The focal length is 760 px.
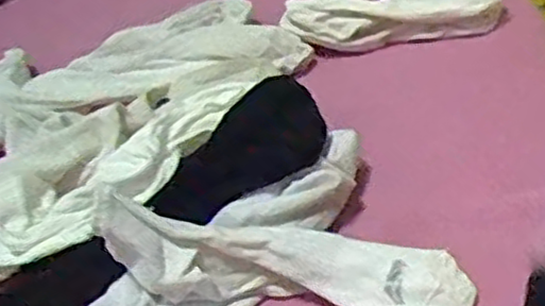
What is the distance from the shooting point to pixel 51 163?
0.568m

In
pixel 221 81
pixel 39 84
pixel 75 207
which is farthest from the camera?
pixel 39 84

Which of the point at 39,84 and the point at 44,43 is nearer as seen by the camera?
the point at 39,84

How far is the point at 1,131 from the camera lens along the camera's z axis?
0.645m

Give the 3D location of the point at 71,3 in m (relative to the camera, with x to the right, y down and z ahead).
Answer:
(-0.221, -0.164, 0.860)

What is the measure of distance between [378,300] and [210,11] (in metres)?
0.371

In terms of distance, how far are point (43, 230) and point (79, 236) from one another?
0.027 m

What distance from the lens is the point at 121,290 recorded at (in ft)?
1.633

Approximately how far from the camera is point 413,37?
2.198ft

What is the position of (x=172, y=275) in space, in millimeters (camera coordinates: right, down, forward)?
(-61, 75, 464)

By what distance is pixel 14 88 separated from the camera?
668 millimetres

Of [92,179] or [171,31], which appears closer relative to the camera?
[92,179]

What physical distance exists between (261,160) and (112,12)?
0.475 meters

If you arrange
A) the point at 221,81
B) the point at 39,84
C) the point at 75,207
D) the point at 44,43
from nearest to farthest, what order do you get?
1. the point at 75,207
2. the point at 221,81
3. the point at 39,84
4. the point at 44,43

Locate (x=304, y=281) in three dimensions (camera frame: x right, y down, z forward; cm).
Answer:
(2.0, 8.1, 47.9)

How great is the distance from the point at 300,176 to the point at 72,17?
0.448 m

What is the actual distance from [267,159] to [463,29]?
242 millimetres

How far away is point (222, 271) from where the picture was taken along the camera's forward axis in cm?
49.1

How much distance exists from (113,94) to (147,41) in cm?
6.4

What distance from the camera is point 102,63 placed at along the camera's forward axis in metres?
0.691

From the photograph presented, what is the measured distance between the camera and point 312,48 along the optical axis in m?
0.684

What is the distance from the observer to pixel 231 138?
21.65 inches

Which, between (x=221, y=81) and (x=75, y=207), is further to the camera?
(x=221, y=81)
